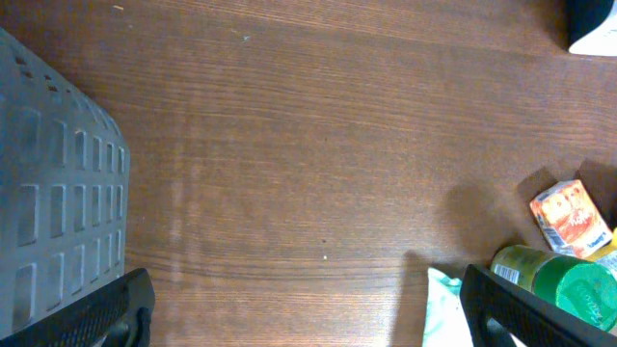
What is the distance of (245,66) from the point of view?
1.069ft

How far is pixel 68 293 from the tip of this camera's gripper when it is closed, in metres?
0.18

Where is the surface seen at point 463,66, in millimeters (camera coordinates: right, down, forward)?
(178, -125, 359)

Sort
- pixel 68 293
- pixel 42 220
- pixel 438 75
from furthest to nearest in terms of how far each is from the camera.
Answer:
1. pixel 438 75
2. pixel 68 293
3. pixel 42 220

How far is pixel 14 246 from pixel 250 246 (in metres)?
0.20

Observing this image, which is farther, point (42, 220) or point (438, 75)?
point (438, 75)

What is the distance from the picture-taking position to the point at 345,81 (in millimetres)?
339

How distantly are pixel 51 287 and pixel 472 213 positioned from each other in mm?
373

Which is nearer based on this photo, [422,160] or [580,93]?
[422,160]

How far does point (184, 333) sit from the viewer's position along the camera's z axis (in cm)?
30.4

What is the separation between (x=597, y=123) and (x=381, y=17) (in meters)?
0.30

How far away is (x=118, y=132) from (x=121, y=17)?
0.396 ft

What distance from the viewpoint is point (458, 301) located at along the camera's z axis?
302 mm

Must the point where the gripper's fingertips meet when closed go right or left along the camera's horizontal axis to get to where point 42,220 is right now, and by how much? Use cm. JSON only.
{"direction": "left", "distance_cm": 13.8}

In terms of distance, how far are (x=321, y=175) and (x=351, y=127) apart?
62mm

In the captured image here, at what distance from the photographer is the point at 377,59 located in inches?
13.60

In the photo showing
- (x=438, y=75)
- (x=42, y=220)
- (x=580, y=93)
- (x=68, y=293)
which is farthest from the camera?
(x=580, y=93)

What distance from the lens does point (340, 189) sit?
33.2 centimetres

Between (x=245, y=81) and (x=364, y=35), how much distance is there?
0.464 ft

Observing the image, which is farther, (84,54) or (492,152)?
(492,152)

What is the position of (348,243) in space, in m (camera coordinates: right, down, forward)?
(0.041, 0.073, 0.330)

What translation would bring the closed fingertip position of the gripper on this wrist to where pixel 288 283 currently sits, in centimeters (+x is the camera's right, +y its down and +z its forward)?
(-2.0, 7.9, 22.5)

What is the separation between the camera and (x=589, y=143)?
0.38 meters

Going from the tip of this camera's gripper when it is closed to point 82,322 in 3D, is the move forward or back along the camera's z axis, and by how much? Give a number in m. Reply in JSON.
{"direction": "back", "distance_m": 0.029}

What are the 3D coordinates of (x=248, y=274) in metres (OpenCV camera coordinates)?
(-0.062, 0.101, 0.315)

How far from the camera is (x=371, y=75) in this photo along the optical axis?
1.127 feet

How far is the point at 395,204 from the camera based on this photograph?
34.0 cm
